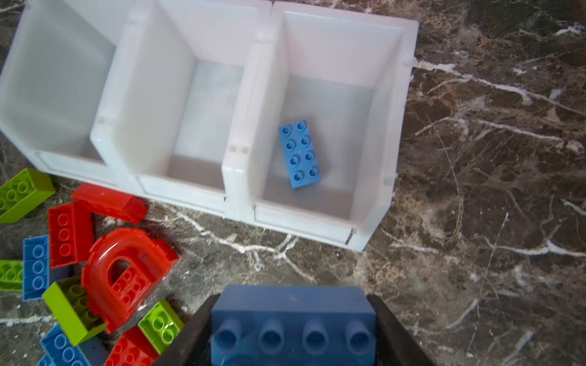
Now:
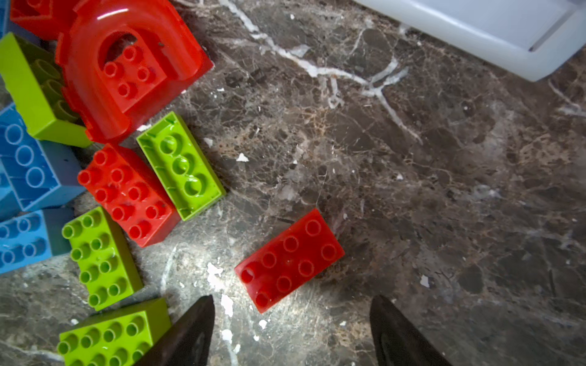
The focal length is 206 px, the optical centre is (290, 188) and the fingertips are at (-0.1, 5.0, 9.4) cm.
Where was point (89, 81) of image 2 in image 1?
[103, 295]
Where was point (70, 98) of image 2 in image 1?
[93, 308]
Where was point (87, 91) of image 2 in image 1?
[103, 301]
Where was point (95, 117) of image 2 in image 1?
[110, 316]
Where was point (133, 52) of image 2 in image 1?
[129, 274]
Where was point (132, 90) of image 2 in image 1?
[131, 298]
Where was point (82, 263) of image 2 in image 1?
out of view
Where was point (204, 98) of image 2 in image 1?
[177, 280]
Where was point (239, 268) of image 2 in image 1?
out of view
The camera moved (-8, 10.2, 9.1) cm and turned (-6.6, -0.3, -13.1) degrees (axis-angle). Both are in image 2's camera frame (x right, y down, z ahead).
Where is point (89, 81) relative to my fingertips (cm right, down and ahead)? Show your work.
In image 1: (103, 295)
Lens distortion: small, but non-square pixels can throw off triangulation
Depth: about 14.8 cm
Right of the camera: about -14.5 cm
Down from the camera: about -7.3 cm
Offset = (right, down, depth) - fingertips = (-14.5, -7.3, 14.8) - (-0.1, 5.0, 9.4) = (-14.4, -12.3, 5.4) cm
Between the fingers? no
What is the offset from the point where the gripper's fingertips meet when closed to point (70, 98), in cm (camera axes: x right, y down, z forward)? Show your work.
In image 1: (93, 308)
Lens distortion: small, but non-square pixels can throw off triangulation
Depth: about 14.5 cm
Right of the camera: about -15.6 cm
Down from the camera: about -6.0 cm
Offset = (right, down, depth) - fingertips = (-15.6, -6.0, 14.5) - (-0.1, 5.0, 9.4) = (-15.5, -11.0, 5.1) cm
Between the fingers? no
